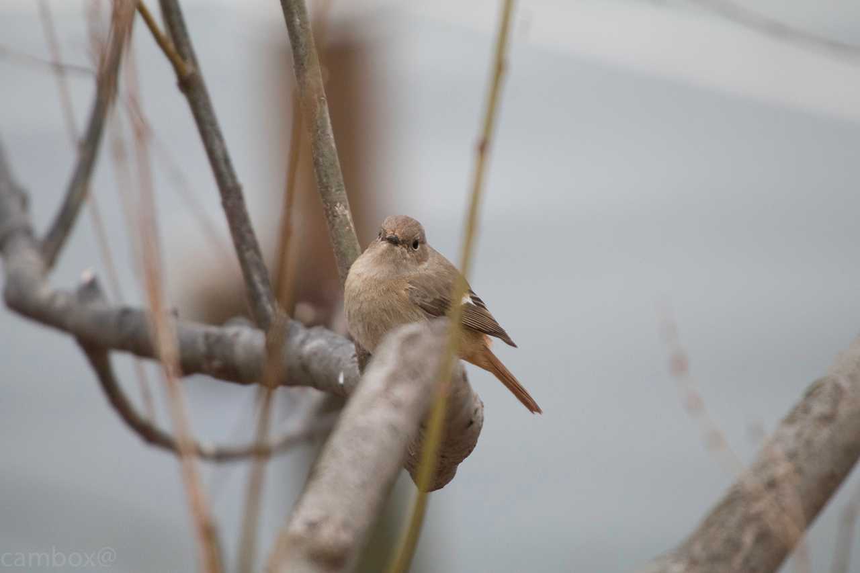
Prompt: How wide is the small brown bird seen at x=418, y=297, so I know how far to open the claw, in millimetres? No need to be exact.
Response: around 63 mm

